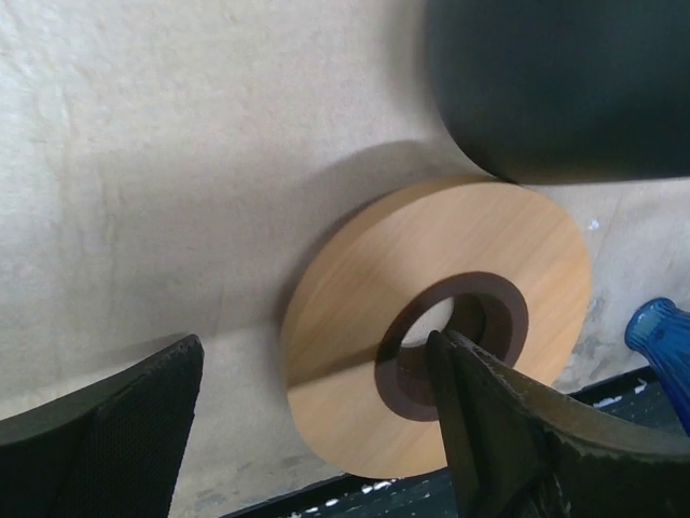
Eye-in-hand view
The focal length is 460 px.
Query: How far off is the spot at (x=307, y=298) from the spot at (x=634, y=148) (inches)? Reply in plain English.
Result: The real-world distance between the spot at (x=634, y=148) and the spot at (x=307, y=298) is approximately 3.6 inches.
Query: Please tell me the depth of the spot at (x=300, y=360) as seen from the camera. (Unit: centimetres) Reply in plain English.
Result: Seen from the camera, the spot at (x=300, y=360) lies at a depth of 14.5 centimetres.
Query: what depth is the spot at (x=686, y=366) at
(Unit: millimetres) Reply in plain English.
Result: The range from the camera to the spot at (x=686, y=366) is 202 millimetres.
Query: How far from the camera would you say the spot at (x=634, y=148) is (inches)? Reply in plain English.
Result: Along the camera's viewing axis, the spot at (x=634, y=148) is 4.0 inches out.
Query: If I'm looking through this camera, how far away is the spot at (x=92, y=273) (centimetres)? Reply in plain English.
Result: The spot at (x=92, y=273) has a depth from the camera of 13.4 centimetres.
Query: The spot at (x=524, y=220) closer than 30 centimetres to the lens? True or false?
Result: true
